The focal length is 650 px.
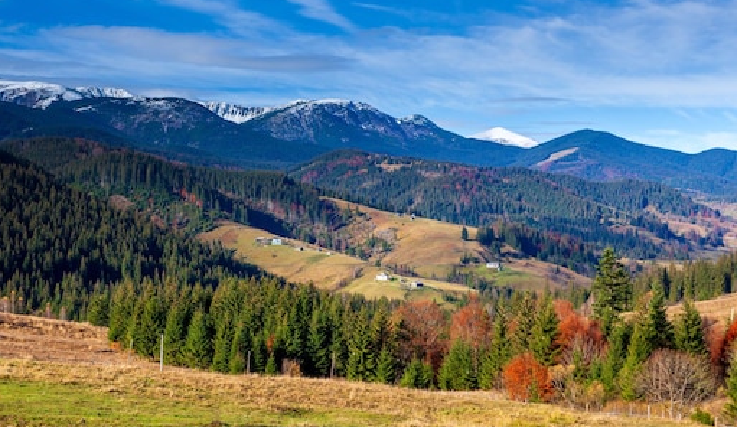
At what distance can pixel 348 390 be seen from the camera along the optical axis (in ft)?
188

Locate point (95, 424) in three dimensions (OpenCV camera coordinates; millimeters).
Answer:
(-12331, 9546, 29543)

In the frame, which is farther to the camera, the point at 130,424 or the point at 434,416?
the point at 434,416

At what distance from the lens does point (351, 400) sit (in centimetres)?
5069

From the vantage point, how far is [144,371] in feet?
175

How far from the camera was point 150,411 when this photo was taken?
116ft

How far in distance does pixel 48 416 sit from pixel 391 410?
78.8 feet

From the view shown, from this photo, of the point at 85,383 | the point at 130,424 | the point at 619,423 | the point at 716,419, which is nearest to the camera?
the point at 130,424

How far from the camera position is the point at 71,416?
31.1 metres

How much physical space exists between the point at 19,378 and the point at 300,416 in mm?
18718

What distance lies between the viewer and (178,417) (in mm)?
34241

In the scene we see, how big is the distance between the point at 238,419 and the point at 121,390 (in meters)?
10.9

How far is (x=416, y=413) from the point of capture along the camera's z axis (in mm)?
46599

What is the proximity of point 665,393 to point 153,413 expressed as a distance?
66.8 meters

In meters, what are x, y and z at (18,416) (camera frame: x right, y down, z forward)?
(-15.84, 9.15, 29.44)

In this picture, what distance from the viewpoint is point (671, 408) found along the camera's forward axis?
73392 mm

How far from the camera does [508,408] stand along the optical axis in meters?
56.7

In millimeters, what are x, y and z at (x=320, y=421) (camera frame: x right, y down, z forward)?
(-2752, 11989, 37839)

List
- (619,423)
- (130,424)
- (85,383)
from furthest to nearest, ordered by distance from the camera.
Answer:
(619,423), (85,383), (130,424)

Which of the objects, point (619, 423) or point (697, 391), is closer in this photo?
point (619, 423)

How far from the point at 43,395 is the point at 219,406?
1001cm

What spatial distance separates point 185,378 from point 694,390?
6199 centimetres

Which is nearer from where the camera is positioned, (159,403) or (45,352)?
(159,403)
